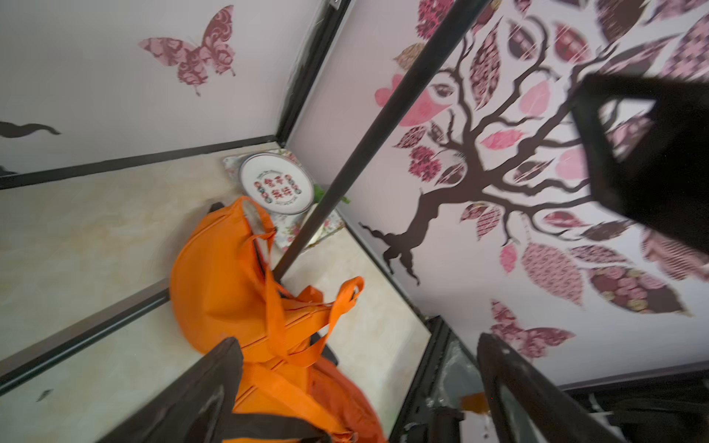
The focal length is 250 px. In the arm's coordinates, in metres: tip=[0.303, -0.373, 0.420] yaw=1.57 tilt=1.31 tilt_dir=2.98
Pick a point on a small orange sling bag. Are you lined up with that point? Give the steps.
Small orange sling bag: at (230, 300)
Going straight down, the gripper lands: below the picture
Error right in the picture ≈ -0.035 m
Error up in the picture ≈ 0.158 m
Picture right, in the arm's axes = (cos(yaw), sin(yaw)) = (cos(1.57), sin(1.57)) = (0.001, 1.000)
Picture up, in the arm's axes = (-sin(yaw), cos(yaw)) = (-1.000, 0.001)
Move = error right × picture right + error up × picture up = -0.035 × (0.001, 1.000) + 0.158 × (-1.000, 0.001) = (-0.158, -0.035) m
Goal = tip + move = (0.303, -0.373) + (-0.158, -0.035) = (0.145, -0.408) m
Length of the move = √((-0.158)² + (-0.035)²) = 0.162 m
Lined up (within 0.02 m)? 0.162 ≥ 0.02, so no
